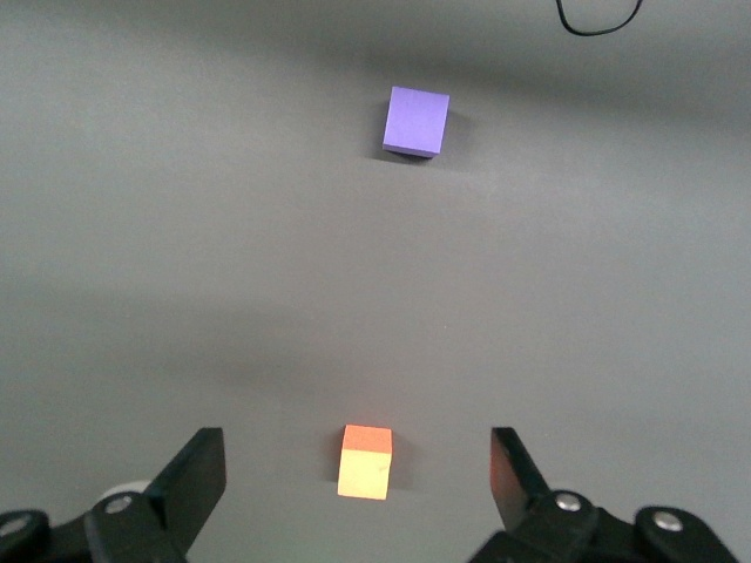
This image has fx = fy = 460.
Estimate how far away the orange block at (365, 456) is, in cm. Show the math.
Actual span ≈ 8.5 cm
Edge pixels: (361, 498), (369, 427)
Apparent span = √((369 - 361)² + (498 - 427)²) = 71 px
Depth = focal length × actual span / apparent span = 460 × 8.5 / 71 = 55.1 cm
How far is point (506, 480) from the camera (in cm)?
12.8
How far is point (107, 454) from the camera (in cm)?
61.2
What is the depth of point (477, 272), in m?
0.562
